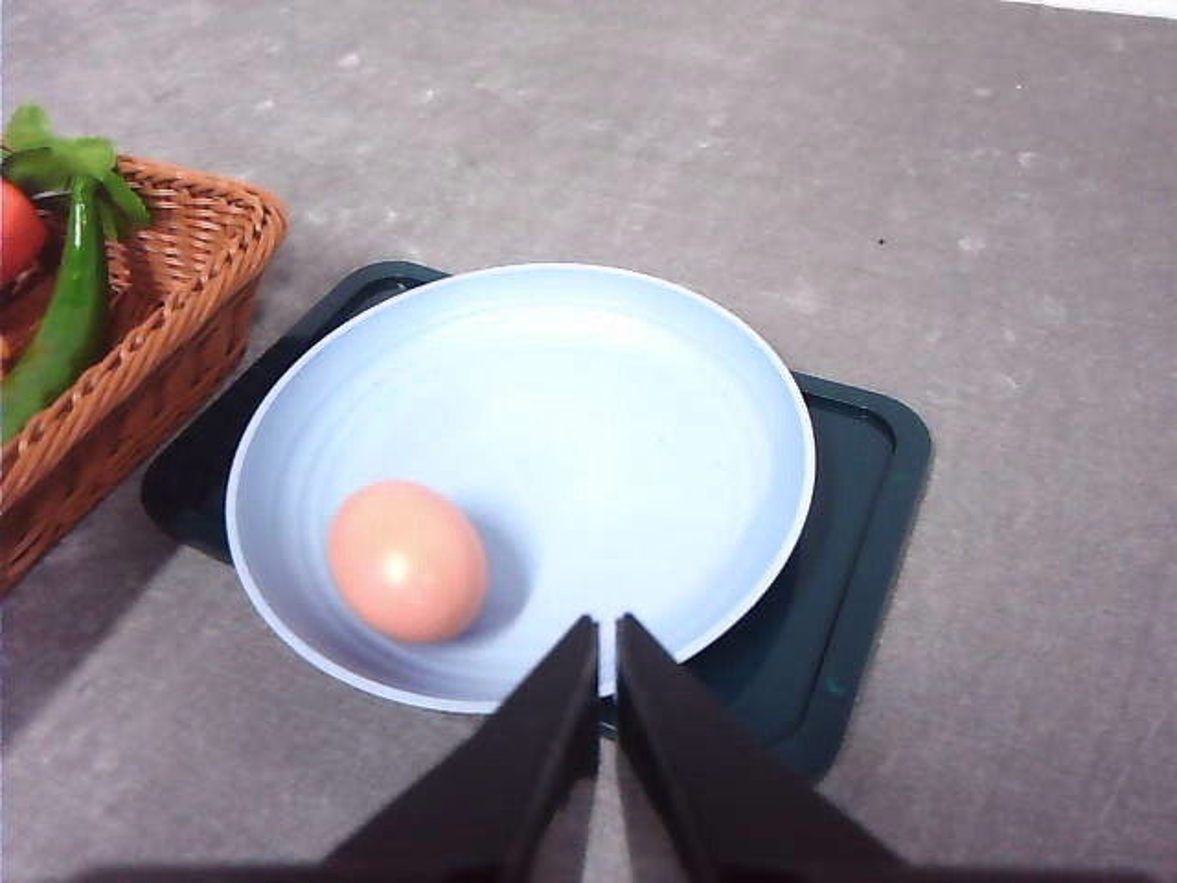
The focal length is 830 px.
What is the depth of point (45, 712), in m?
0.265
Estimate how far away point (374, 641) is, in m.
0.258
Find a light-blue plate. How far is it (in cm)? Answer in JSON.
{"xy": [618, 433], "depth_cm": 31.6}
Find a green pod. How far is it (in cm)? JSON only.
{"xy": [63, 348], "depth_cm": 32.0}
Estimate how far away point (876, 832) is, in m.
0.229
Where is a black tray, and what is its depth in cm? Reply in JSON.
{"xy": [786, 670], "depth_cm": 25.5}
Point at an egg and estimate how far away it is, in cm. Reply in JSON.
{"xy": [407, 556], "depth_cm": 24.1}
